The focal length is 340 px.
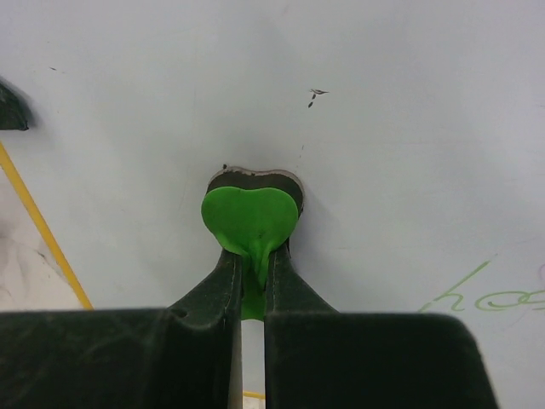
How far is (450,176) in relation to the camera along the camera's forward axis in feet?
0.379

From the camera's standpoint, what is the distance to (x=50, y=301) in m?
0.304

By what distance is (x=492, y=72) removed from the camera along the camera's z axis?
95 millimetres

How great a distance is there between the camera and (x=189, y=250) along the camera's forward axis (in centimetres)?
16.0

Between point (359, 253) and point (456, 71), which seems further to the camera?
point (359, 253)

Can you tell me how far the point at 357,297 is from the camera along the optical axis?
162 millimetres

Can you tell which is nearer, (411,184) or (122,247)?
(411,184)

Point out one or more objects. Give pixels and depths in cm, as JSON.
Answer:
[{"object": "green heart-shaped eraser", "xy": [249, 220], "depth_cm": 11.9}]

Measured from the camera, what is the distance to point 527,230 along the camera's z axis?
0.125 metres

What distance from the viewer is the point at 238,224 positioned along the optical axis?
12.0 centimetres

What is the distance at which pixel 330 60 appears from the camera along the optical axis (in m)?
0.099

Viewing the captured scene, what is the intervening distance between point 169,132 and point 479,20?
0.333ft

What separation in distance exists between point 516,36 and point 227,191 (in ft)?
0.317

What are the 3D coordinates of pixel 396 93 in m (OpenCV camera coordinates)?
(0.037, -0.035, 0.102)

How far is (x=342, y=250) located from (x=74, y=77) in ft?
0.398

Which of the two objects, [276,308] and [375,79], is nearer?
[276,308]

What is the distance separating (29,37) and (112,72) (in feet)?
0.097

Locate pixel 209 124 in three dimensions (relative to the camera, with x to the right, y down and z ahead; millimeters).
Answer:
(-23, -29, 118)
